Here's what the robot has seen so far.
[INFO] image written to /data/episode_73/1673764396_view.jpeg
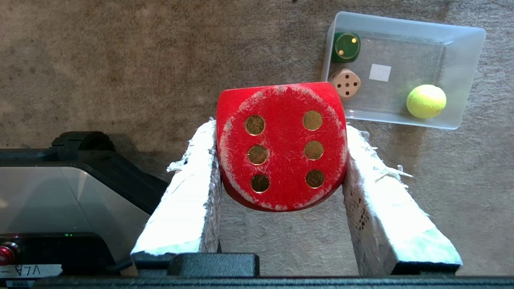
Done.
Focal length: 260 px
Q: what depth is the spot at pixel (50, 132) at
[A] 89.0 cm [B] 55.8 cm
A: [B] 55.8 cm
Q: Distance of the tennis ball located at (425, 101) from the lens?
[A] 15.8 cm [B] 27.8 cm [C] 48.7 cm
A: [C] 48.7 cm
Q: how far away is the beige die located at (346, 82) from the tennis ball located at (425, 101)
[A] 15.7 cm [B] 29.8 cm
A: [A] 15.7 cm
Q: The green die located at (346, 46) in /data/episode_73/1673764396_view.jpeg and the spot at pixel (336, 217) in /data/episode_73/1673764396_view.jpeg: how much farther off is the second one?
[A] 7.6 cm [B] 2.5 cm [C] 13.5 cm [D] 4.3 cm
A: [C] 13.5 cm
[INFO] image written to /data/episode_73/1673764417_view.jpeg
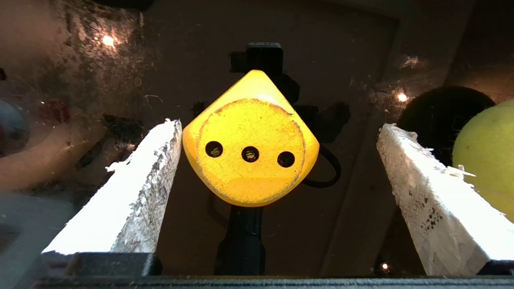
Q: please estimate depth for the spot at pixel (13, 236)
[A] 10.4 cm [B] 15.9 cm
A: [B] 15.9 cm
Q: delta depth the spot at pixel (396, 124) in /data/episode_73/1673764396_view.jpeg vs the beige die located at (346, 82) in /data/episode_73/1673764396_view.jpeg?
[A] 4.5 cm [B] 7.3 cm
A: [B] 7.3 cm
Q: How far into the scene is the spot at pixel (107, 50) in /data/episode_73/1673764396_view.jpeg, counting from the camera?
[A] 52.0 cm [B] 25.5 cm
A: [A] 52.0 cm
